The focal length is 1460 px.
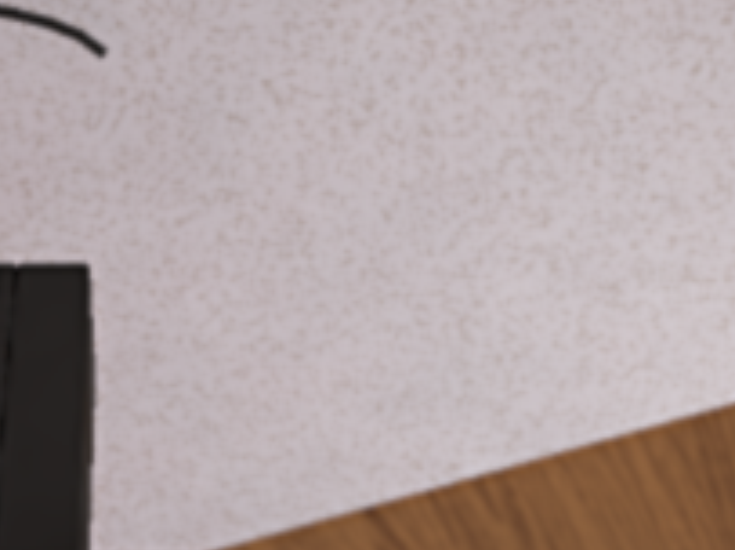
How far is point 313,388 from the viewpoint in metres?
0.607

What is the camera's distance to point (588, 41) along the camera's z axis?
0.496 m

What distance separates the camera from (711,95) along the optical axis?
518 millimetres

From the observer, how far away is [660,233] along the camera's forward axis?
22.13 inches
